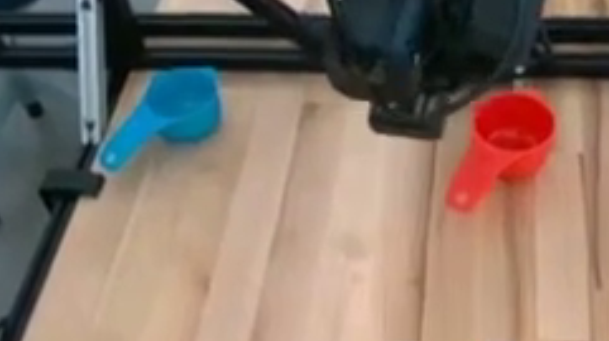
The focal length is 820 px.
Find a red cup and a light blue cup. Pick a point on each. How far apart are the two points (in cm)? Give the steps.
Red cup: at (516, 122), depth ≈ 76.1 cm
Light blue cup: at (178, 109), depth ≈ 79.6 cm
Offset across the image ≈ 32.4 cm
Depth offset = 79.6 - 76.1 = 3.5 cm
Distance = √(offset across the image² + depth offset²) = √(32.4² + 3.5²) = 32.6 cm
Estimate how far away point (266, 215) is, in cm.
75.3
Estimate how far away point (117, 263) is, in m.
0.729
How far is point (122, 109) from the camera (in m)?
0.849
